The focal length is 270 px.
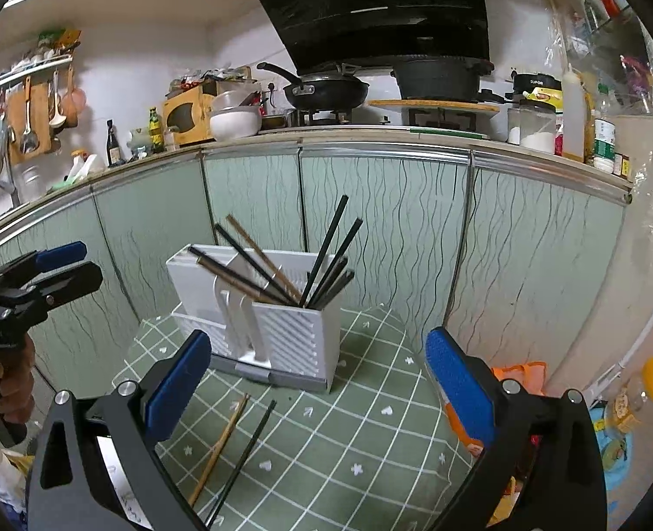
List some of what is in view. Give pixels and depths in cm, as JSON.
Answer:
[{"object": "green mat", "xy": [341, 434], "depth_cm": 29.7}]

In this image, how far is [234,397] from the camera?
34.7 cm

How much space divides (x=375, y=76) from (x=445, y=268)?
3.005 ft

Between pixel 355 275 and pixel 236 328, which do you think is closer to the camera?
pixel 236 328

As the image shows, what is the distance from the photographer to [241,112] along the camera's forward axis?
0.750 metres

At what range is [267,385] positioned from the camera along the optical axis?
0.369m

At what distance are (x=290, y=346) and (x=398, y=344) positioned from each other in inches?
8.21

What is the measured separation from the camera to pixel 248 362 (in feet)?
1.180

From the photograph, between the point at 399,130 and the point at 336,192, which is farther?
the point at 336,192

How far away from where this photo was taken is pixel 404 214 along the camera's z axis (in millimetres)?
630

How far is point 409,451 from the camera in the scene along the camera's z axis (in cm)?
26.4

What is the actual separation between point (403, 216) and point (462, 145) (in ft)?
0.753

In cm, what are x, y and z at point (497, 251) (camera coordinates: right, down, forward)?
(39.9, -3.1, 53.1)

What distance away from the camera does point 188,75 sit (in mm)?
978

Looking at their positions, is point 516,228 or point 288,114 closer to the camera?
point 516,228

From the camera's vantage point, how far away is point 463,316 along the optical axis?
64.7 cm

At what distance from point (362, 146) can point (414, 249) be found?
0.290 metres

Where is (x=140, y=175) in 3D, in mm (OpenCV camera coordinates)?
(-607, -292, 688)
